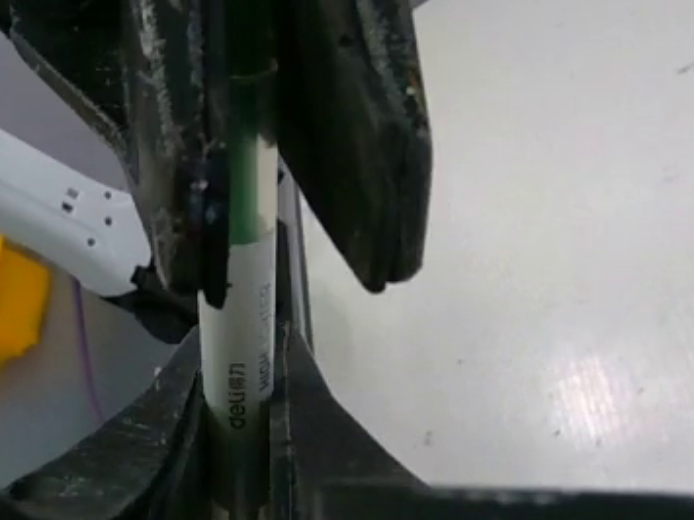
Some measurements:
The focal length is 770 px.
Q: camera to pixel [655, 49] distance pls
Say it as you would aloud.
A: Fifty-two centimetres.
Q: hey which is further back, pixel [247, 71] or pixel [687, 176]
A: Pixel [687, 176].
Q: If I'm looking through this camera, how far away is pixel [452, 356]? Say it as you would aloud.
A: Fifty-one centimetres.
